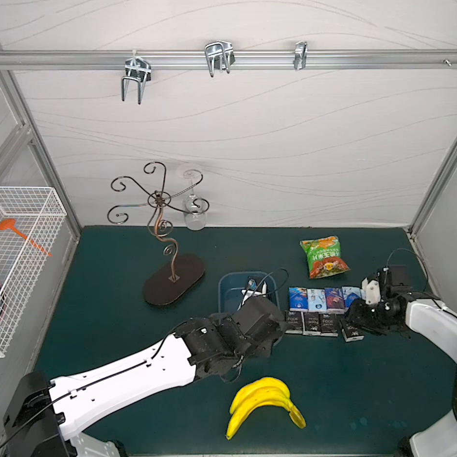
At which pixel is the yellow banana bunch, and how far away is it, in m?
(272, 392), 0.822 m
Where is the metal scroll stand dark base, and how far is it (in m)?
(160, 198), 0.862 m
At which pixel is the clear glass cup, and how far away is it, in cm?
(194, 219), 101.4 cm
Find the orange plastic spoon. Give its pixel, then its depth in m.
(9, 223), 0.798 m
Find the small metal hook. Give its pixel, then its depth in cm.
(300, 56), 80.1 cm
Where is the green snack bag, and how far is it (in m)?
(324, 257), 1.099 m
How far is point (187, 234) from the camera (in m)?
1.011
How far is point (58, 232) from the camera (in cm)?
78.7
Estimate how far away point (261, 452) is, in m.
0.796
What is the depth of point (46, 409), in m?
0.414
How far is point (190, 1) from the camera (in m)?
0.756
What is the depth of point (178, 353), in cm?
50.1
